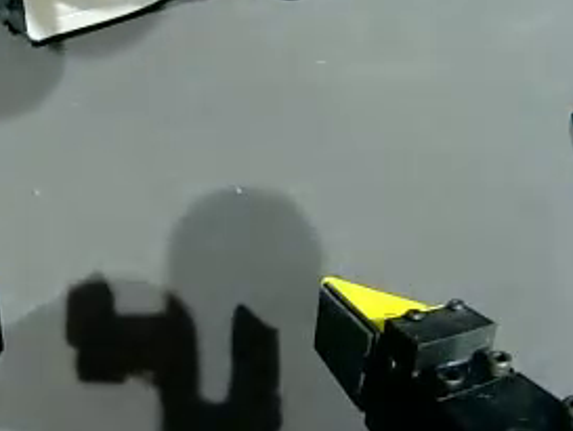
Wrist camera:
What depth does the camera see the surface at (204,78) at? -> 0.222 m
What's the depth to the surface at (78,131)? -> 0.200 m
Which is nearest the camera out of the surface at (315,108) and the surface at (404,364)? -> the surface at (404,364)
